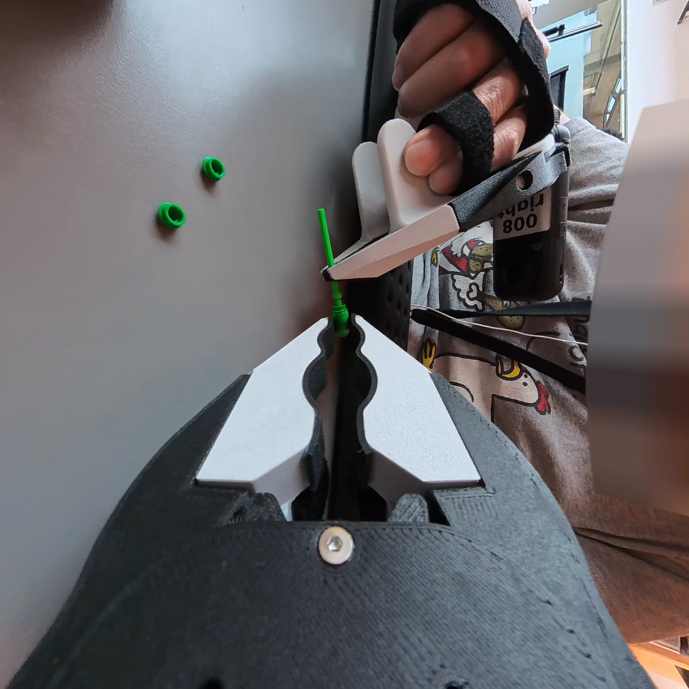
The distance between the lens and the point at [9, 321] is 7 centimetres.
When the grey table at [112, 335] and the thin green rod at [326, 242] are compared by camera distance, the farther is the thin green rod.
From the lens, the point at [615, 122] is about 434 centimetres away.
